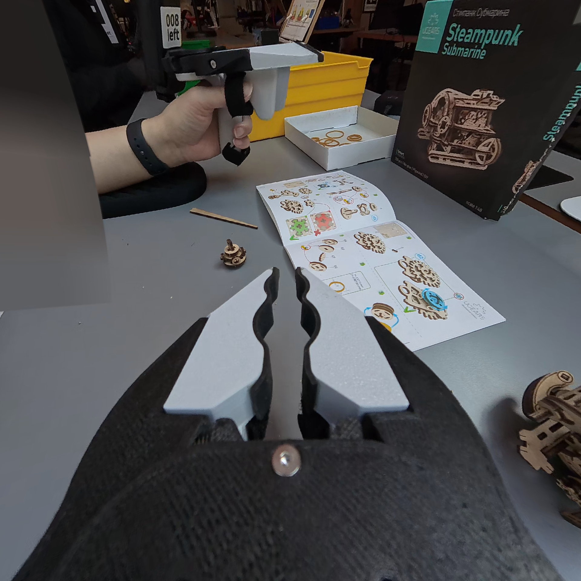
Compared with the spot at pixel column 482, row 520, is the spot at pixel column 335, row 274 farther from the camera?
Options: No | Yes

Yes

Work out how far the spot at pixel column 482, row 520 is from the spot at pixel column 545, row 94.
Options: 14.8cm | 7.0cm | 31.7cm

31.7cm

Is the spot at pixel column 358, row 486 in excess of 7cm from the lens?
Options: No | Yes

No

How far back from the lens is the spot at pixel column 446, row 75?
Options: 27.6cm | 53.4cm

27.6cm

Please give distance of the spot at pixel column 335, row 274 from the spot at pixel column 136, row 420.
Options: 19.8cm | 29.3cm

19.8cm

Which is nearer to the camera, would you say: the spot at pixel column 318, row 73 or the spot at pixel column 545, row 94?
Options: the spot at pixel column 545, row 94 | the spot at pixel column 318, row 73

the spot at pixel column 545, row 94

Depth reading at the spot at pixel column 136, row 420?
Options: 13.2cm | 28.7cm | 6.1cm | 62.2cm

6.1cm

